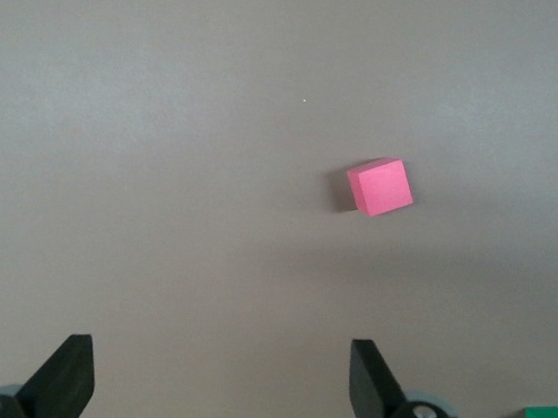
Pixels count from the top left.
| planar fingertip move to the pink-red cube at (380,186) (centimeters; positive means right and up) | [+17.6, +4.1] |
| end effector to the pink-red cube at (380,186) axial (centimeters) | 40.0 |
